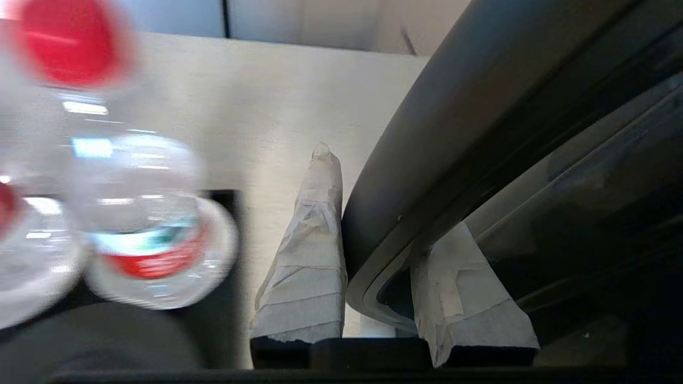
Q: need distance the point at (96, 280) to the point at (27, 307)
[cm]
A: around 4.0 centimetres
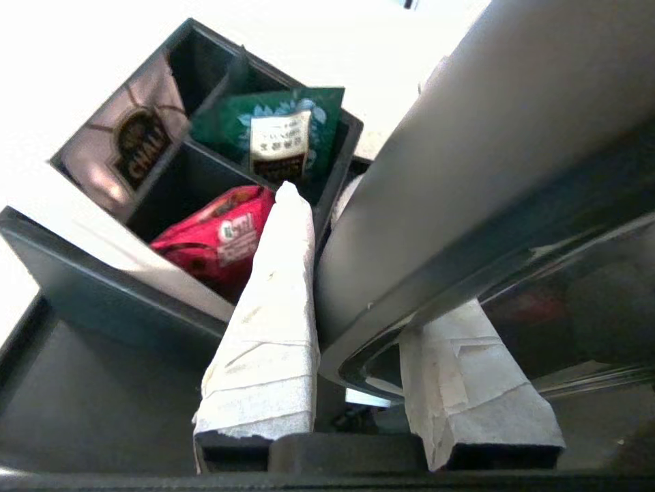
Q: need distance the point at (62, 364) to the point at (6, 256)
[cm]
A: around 6.7 centimetres
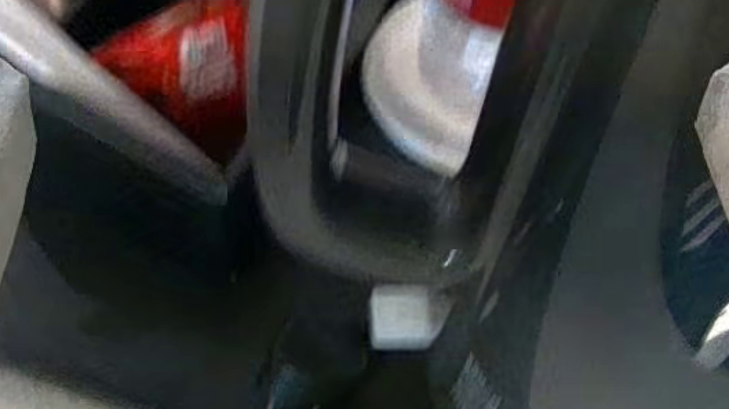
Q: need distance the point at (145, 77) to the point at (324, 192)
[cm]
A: around 14.6 centimetres
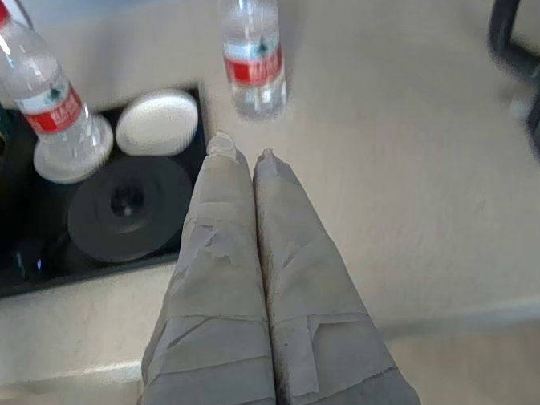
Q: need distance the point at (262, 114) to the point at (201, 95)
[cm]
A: around 9.3 centimetres
